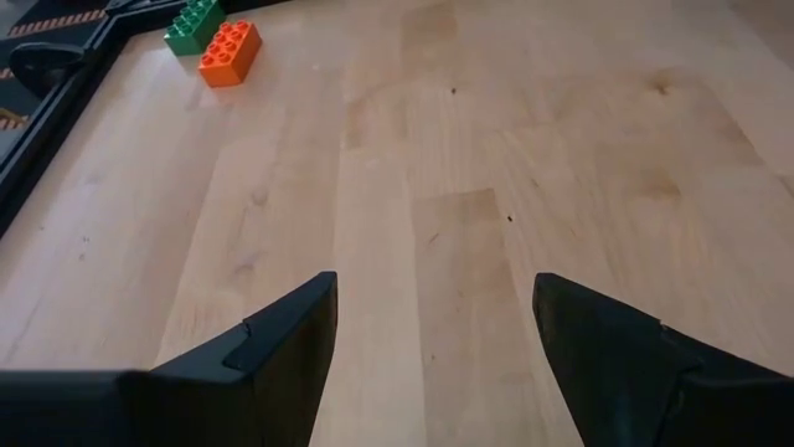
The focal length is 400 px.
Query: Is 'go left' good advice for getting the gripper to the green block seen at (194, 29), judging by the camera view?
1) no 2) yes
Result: 2)
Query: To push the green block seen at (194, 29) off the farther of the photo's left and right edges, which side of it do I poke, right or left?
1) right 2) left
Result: 2)
